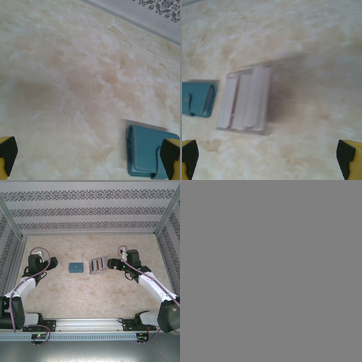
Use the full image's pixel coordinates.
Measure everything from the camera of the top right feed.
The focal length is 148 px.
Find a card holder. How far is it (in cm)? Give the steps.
Position in the image: (195, 99)
Endpoints: (190, 115), (198, 80)
Apparent size = √((198 - 190)² + (115 - 80)²) = 36 px
Physical size ≈ 8.0 cm
Distance = focal length · physical size / apparent size = 148 · 8.0 / 36 = 32.9 cm
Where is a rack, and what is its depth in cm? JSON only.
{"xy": [246, 101], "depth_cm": 20.7}
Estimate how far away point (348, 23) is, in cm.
26.1
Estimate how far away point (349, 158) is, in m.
0.080
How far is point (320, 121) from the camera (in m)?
0.229
